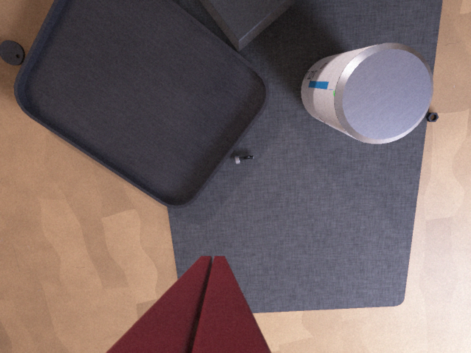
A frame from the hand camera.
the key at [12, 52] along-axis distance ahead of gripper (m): 0.225
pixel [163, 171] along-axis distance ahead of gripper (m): 0.235
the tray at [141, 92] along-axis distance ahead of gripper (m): 0.229
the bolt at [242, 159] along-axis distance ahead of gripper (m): 0.232
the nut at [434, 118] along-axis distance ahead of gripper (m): 0.235
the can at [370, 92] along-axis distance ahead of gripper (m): 0.112
